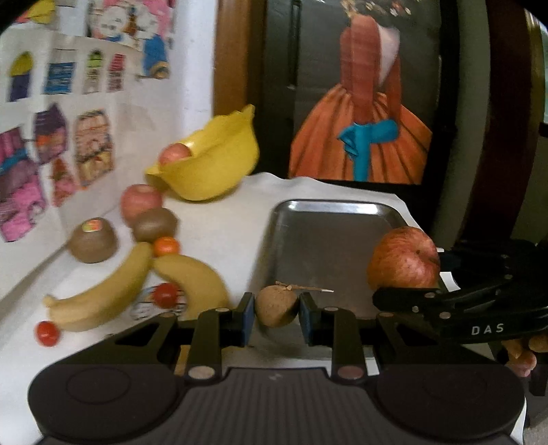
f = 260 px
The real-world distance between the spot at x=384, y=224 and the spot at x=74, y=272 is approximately 45.1 cm.
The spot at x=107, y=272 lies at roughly 24.9 cm from the camera.
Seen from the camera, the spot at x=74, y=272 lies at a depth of 23.7 cm.
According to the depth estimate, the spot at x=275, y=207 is 40.2 cm from the camera.
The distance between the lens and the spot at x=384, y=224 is 38.2 cm.
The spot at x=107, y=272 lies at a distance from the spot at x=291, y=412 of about 28.7 cm.
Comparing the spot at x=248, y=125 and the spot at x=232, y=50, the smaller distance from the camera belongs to the spot at x=248, y=125.
